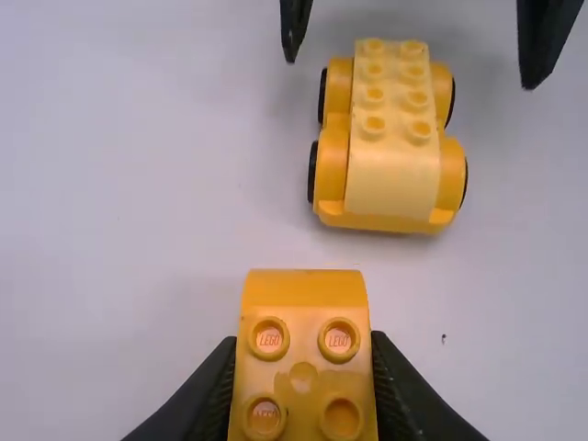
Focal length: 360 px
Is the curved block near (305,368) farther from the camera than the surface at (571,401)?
No
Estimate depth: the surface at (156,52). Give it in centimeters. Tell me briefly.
Looking through the camera, the surface at (156,52) is about 22.1 centimeters away.
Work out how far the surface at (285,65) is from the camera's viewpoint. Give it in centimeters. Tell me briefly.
The camera is separated from the surface at (285,65) by 21.3 centimeters.
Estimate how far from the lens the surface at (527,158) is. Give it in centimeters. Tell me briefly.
The camera sees the surface at (527,158) at a depth of 17.4 centimeters.
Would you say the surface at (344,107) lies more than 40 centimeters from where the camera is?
No
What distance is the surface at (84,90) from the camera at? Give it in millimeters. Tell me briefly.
From where the picture was taken, the surface at (84,90) is about 205 millimeters away.
